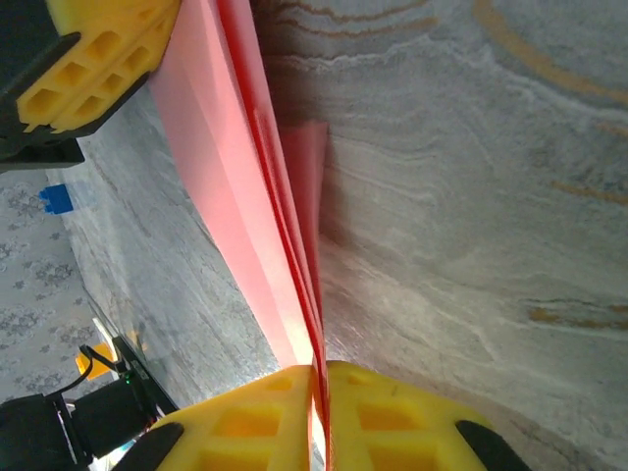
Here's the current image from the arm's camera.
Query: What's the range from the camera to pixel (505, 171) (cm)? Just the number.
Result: 6.0
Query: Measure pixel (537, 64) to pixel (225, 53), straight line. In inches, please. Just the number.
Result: 2.7
